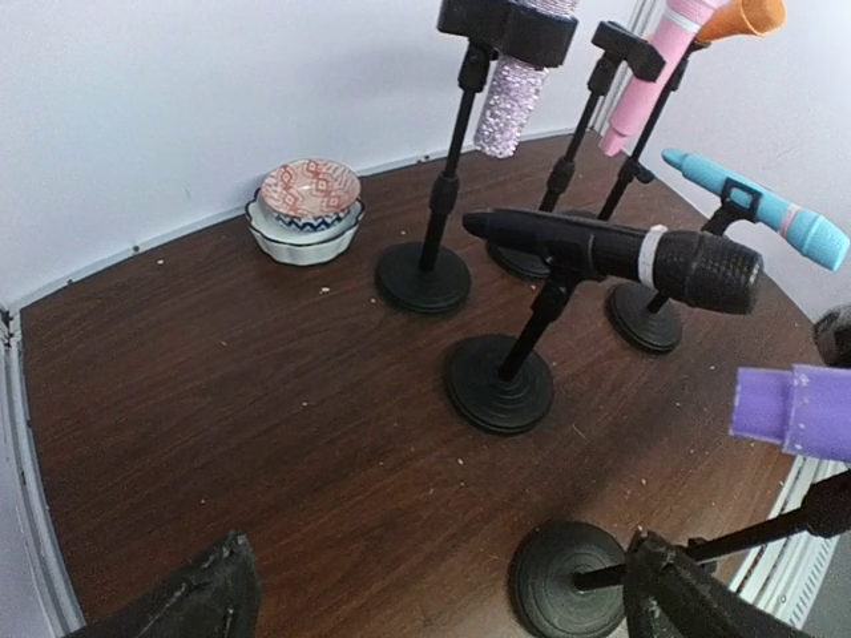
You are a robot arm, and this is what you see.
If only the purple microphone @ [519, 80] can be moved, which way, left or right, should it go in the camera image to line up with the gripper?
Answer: left
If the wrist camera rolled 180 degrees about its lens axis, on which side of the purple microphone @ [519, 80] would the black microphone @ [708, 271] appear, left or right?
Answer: left
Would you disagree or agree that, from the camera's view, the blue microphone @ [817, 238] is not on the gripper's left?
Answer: agree
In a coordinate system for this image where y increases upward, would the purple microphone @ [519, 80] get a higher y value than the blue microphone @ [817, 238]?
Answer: yes
